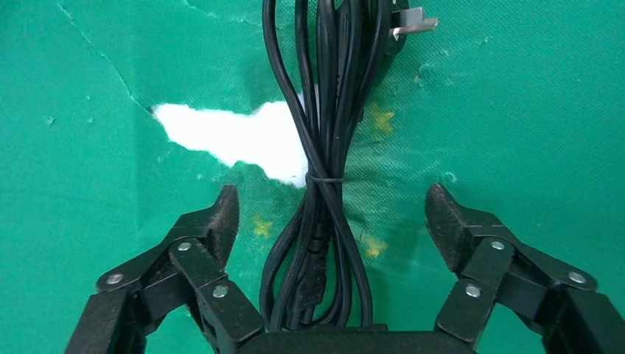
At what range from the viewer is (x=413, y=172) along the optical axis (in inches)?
4.88

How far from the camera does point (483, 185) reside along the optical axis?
12.1 cm

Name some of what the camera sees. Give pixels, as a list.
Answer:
- power cord (322, 147)

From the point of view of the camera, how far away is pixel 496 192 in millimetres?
121

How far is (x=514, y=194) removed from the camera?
0.392 ft

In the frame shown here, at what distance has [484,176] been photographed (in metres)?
0.12
